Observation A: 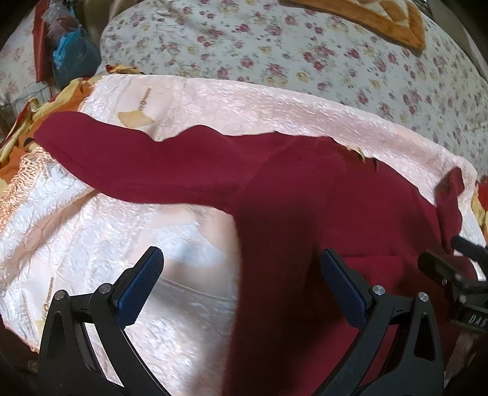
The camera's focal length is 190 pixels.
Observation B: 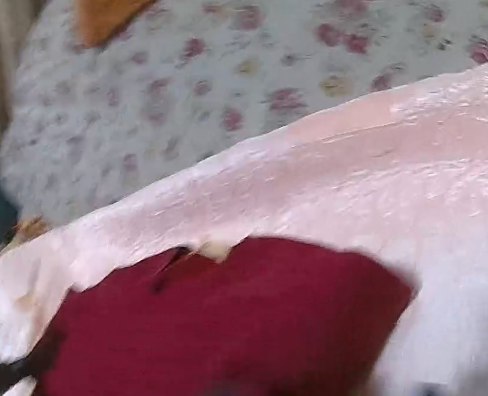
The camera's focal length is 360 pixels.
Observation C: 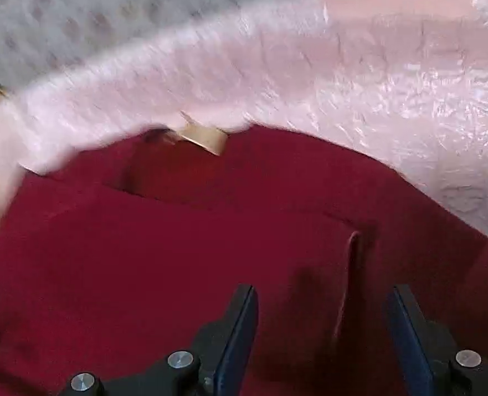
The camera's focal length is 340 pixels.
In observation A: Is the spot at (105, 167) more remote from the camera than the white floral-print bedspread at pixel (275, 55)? No.
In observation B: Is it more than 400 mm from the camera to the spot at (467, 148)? No.
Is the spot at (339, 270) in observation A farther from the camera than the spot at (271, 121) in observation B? No.
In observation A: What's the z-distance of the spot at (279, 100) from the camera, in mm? 310 mm.
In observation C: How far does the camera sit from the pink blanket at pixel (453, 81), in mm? 183 mm.
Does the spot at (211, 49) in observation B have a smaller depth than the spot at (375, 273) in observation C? No.
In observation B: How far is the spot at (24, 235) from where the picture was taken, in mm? 682 mm.
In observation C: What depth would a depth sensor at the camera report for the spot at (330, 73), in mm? 219 mm.
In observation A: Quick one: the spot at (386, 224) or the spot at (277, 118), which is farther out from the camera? The spot at (277, 118).
